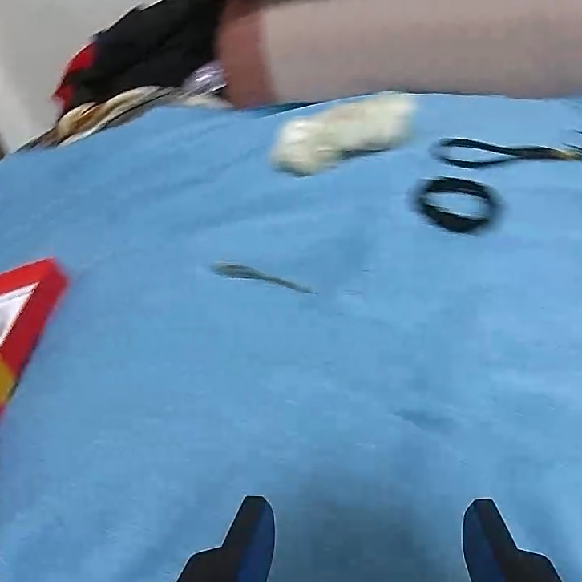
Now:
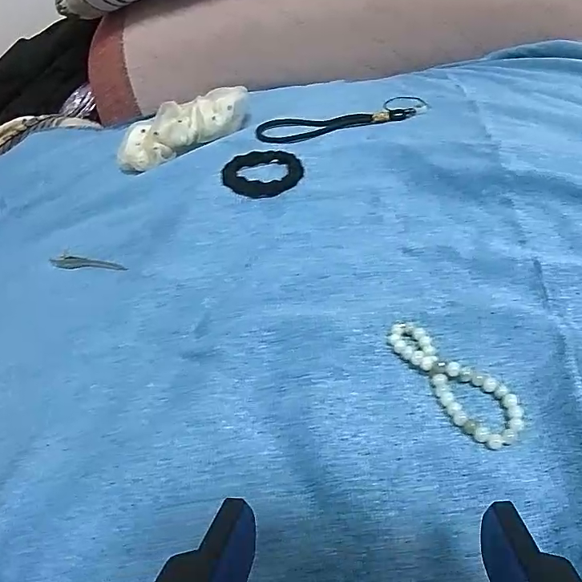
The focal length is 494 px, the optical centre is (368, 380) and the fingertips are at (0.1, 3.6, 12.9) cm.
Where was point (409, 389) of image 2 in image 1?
out of view
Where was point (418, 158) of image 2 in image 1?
out of view
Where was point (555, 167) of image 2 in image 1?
out of view
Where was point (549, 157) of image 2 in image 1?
out of view
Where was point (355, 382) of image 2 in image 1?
out of view
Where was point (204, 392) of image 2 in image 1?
[438, 467]
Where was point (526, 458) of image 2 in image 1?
out of view
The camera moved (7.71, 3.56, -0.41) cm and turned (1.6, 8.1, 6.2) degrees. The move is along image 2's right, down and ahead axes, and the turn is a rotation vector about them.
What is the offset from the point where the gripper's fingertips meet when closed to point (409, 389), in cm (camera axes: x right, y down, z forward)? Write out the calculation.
In image 1: out of view, so can't triangulate
Depth ≈ 19.8 cm
Right of the camera = (x - centre x) * depth / focal length = (409 - 368) * 19.8 / 494 = 1.6 cm
Down from the camera = (y - centre y) * depth / focal length = (389 - 380) * 19.8 / 494 = 0.4 cm
Offset = (right, down, depth) - fingertips = (1.6, 0.4, 19.8) - (0.1, 3.6, 12.9) = (1.5, -3.2, 6.9) cm
If I closed now, would that point be between the fingertips? no
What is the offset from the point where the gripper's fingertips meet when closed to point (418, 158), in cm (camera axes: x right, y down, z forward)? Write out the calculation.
In image 1: out of view, so can't triangulate
Depth ≈ 31.3 cm
Right of the camera ≈ 3.5 cm
Down from the camera ≈ -15.2 cm
Offset = (right, down, depth) - fingertips = (3.5, -15.2, 31.3) - (0.1, 3.6, 12.9) = (3.4, -18.8, 18.4) cm
If I closed now, would that point be between the fingertips? no
